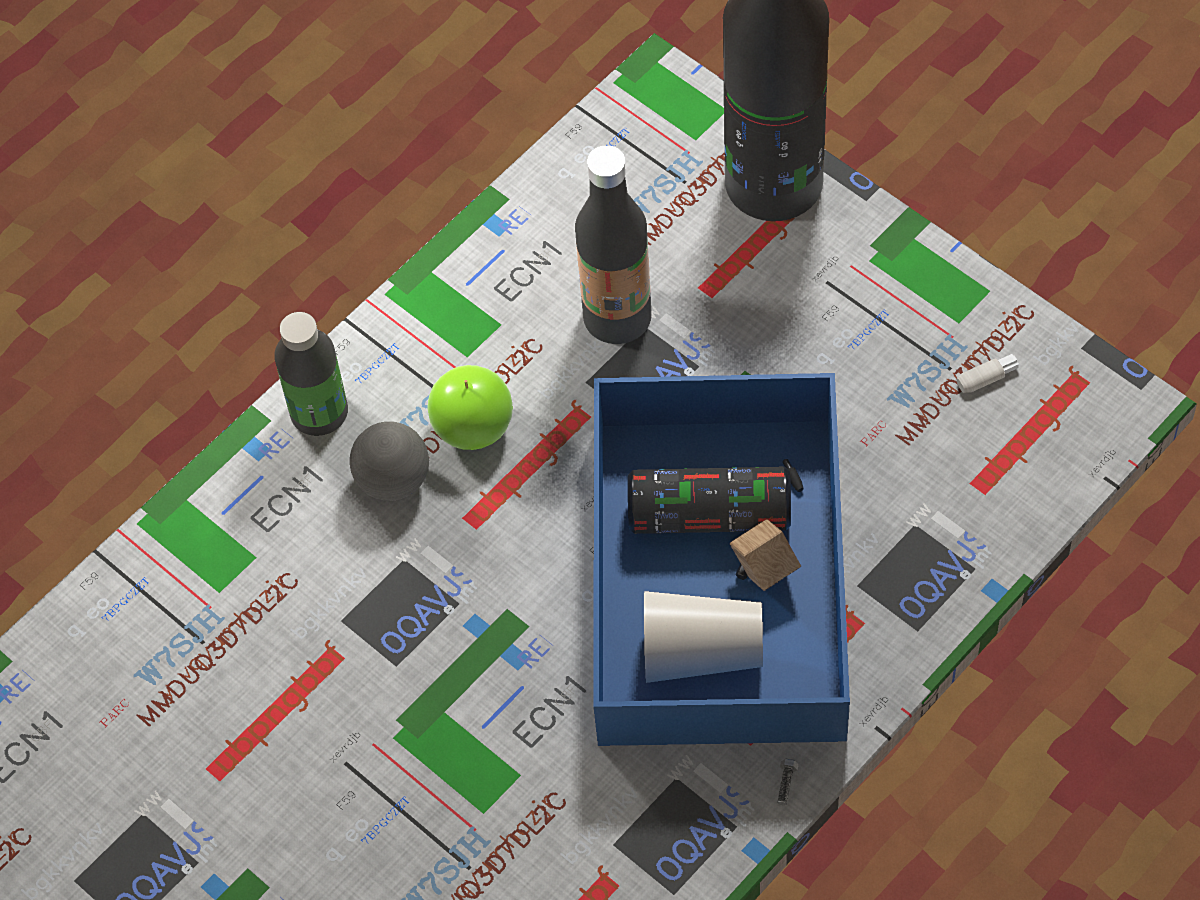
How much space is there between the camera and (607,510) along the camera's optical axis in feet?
8.03

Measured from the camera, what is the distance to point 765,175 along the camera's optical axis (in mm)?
2529

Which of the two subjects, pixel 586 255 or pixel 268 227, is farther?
pixel 268 227

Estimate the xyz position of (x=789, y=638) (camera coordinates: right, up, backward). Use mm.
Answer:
(155, -154, -2381)

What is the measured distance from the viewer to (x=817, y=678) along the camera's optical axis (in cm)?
236.2

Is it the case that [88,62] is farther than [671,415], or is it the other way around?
[88,62]

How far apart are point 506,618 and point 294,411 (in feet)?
0.85

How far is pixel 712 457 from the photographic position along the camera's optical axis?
2469mm

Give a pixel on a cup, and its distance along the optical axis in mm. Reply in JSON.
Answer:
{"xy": [700, 636], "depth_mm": 2313}

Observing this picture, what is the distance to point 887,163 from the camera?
3757 mm

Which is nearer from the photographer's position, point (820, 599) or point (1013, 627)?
point (820, 599)

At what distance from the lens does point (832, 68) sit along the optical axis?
3.84m

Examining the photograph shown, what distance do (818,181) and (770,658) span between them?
0.46 meters

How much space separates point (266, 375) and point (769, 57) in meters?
1.39

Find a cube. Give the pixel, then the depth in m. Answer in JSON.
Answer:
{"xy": [765, 555], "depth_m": 2.362}

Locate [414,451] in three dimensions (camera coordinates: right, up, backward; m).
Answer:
(-0.154, -0.001, -2.423)

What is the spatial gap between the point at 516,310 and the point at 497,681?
358 mm

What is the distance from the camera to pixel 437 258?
2.58 m

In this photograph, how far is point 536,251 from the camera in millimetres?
2584
